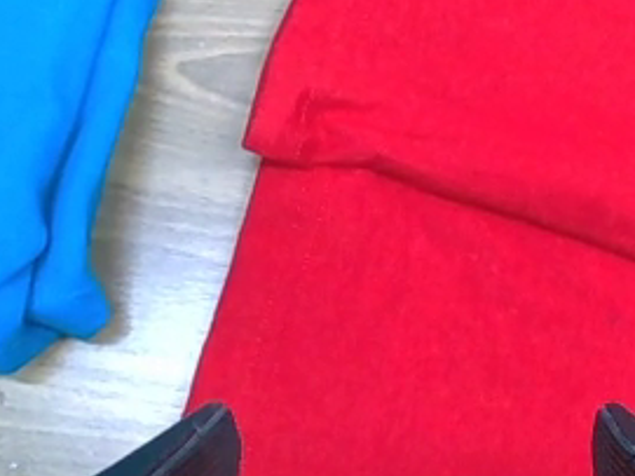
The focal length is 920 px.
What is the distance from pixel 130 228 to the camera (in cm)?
28.6

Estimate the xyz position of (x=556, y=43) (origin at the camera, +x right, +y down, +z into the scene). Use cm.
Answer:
(7.6, -6.2, 29.0)

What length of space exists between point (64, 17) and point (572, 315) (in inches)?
6.71

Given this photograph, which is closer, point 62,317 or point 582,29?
point 62,317

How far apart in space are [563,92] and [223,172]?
0.109 m

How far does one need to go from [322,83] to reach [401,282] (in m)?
0.065

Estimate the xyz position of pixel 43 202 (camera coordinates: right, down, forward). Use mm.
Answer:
(-72, -9, 258)

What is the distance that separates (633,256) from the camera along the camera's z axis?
27.8 cm

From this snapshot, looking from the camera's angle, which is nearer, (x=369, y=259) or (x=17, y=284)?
(x=17, y=284)

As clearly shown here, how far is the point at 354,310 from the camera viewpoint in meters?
0.278

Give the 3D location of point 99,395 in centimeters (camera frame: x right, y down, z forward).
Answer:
(-6.3, 4.6, 27.6)

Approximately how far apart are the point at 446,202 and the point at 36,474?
0.144m

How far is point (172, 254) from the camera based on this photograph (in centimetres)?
28.4

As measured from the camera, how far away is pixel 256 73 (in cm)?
29.6

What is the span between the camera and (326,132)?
11.17 inches

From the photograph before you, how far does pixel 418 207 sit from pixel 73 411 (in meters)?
0.118

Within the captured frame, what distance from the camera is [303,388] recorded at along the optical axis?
0.898 ft

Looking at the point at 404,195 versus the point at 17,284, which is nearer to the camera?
the point at 17,284

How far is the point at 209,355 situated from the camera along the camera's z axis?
0.276 meters

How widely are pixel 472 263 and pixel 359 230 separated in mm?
36

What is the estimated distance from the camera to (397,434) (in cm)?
27.0
